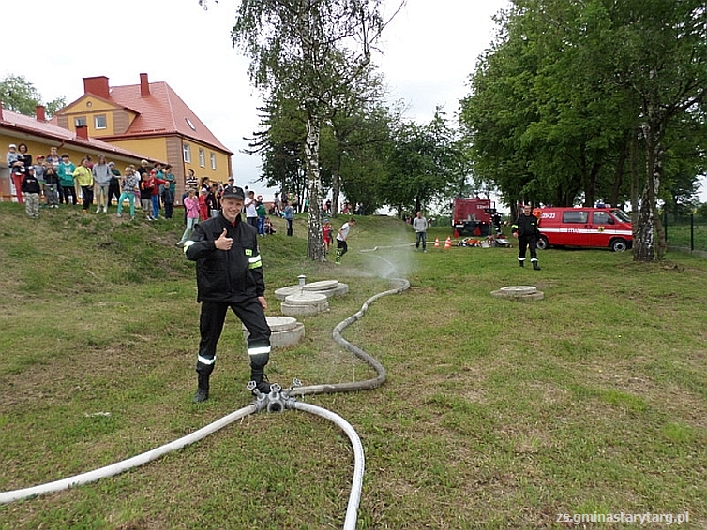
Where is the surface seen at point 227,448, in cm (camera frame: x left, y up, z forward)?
(89, -130, 358)

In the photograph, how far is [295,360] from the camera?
5.71m

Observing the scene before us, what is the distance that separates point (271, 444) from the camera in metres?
3.63

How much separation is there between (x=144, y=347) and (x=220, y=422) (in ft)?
10.0

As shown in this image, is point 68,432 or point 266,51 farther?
point 266,51

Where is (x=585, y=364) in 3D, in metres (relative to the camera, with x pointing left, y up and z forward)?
(-2.52, -1.09, 5.50)

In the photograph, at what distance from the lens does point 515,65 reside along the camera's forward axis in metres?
24.2

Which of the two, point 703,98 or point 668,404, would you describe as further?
point 703,98

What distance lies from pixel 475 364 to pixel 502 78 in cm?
2350

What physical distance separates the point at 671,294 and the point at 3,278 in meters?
12.6

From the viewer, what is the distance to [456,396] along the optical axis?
4.52m

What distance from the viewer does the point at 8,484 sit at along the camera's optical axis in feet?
10.6

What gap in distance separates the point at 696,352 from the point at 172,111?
35.9 meters

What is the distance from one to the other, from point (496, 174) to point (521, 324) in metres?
23.1

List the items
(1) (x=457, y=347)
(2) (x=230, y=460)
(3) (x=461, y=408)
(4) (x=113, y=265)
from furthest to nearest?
(4) (x=113, y=265) > (1) (x=457, y=347) > (3) (x=461, y=408) > (2) (x=230, y=460)

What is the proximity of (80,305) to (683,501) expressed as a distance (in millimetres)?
8607

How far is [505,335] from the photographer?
6.64 m

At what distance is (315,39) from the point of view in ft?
44.9

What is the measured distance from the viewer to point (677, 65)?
38.2ft

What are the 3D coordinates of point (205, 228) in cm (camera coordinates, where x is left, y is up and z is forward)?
(121, 30, 415)

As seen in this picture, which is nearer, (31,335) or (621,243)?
(31,335)

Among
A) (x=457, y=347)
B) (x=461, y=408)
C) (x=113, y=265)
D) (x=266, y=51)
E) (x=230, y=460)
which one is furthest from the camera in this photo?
(x=266, y=51)

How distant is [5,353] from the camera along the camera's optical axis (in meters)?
5.62
